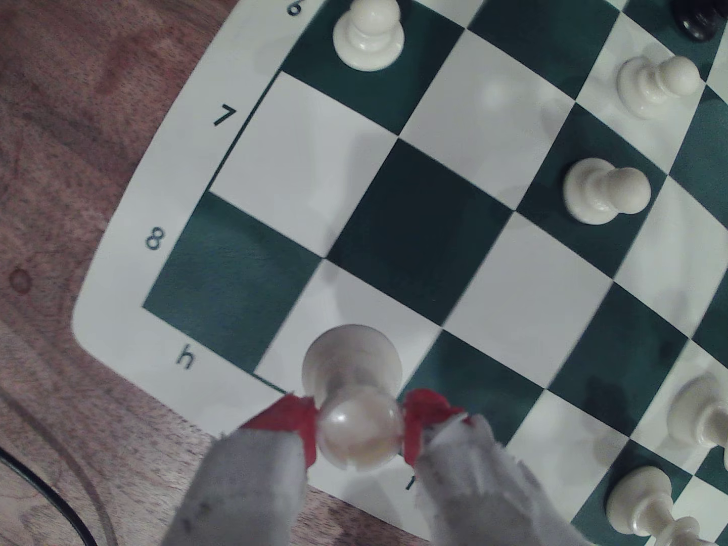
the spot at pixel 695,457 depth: 173 mm
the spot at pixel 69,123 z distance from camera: 158 mm
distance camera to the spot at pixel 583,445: 170 mm
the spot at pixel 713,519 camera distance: 175 mm
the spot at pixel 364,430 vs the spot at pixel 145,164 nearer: the spot at pixel 364,430
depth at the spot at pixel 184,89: 158 mm
